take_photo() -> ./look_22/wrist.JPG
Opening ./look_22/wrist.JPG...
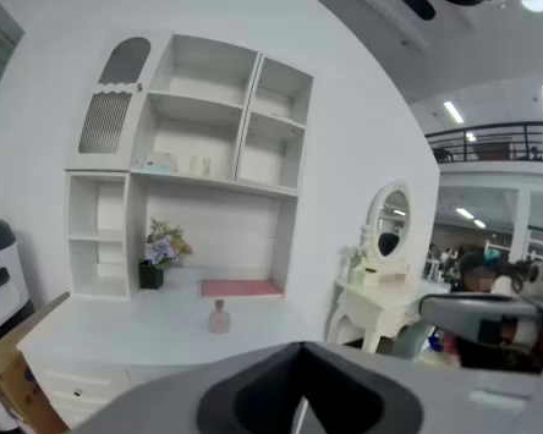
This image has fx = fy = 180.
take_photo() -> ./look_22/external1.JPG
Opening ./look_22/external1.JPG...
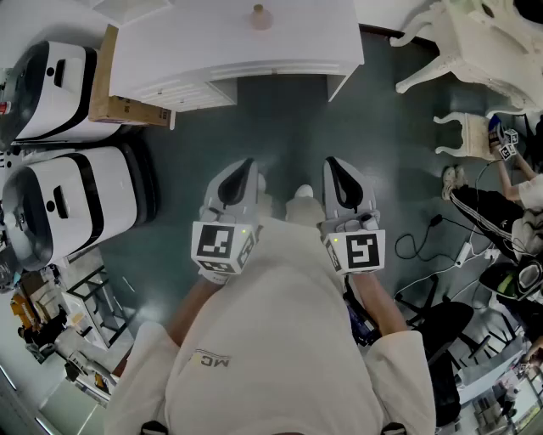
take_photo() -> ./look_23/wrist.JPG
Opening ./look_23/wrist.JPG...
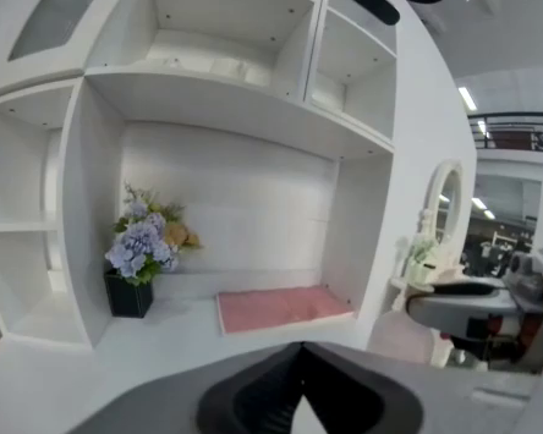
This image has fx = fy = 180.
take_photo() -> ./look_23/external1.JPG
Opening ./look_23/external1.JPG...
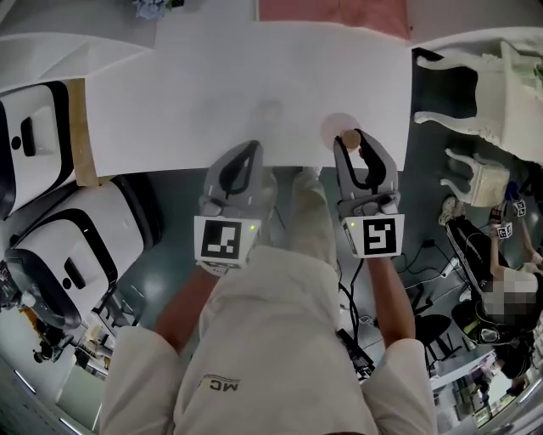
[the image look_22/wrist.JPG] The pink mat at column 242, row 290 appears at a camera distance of 881 mm.
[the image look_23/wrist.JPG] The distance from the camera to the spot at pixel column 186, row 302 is 495 mm.
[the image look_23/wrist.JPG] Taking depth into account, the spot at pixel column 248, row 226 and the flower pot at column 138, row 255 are 336 mm apart.
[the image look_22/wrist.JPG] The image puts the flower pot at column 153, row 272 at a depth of 781 mm.
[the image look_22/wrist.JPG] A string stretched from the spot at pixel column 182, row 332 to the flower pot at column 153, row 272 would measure 392 mm.
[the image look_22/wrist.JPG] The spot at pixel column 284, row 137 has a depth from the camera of 969 mm.
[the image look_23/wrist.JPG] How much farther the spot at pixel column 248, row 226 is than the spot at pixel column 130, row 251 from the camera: 290 mm.
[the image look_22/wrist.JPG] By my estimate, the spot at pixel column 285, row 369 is 73 mm from the camera.
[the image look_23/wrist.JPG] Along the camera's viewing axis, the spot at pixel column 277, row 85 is 471 mm out.
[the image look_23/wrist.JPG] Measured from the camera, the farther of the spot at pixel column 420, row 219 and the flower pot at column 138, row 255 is the spot at pixel column 420, row 219.
